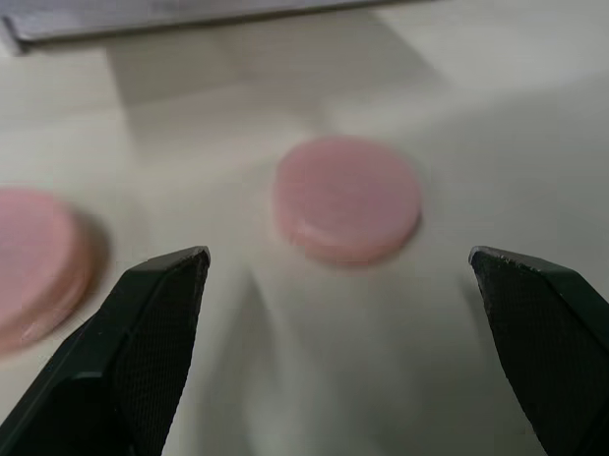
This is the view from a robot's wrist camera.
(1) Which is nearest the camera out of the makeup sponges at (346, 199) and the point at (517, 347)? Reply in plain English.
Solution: The point at (517, 347), it seems.
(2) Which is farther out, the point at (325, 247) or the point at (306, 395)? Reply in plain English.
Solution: The more distant is the point at (325, 247).
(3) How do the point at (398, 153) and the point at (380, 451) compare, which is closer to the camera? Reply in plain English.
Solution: The point at (380, 451) is in front.
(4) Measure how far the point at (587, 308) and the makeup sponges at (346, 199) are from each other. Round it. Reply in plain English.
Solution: Looks like 8 cm.
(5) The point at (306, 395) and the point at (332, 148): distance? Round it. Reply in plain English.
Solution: The distance is about 9 cm.
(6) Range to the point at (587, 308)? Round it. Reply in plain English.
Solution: I'd say 6 cm.
